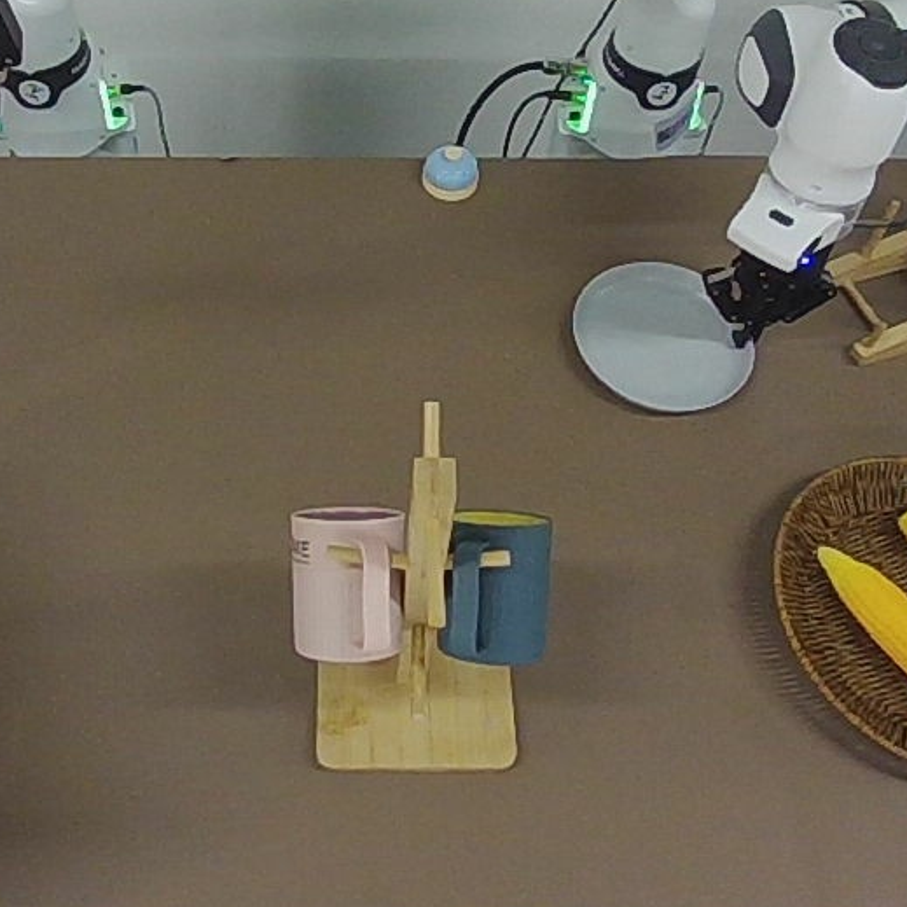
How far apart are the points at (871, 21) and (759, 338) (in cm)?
34.7
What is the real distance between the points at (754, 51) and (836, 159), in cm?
13.0
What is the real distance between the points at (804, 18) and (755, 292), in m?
0.258
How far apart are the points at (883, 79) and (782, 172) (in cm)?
11.7
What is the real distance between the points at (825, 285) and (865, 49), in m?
0.275
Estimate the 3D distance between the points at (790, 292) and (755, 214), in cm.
13.8
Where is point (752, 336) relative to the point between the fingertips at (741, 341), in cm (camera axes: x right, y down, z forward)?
0.3, -0.5, -2.1
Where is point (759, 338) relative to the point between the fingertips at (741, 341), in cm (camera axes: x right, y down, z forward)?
1.0, -0.3, -2.1
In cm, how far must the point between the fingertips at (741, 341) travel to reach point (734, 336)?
2.4
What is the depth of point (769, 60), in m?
0.903
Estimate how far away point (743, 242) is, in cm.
92.2
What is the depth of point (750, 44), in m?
0.937
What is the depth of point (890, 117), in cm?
83.7
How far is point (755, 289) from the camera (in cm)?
102.5
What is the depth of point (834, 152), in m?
0.864
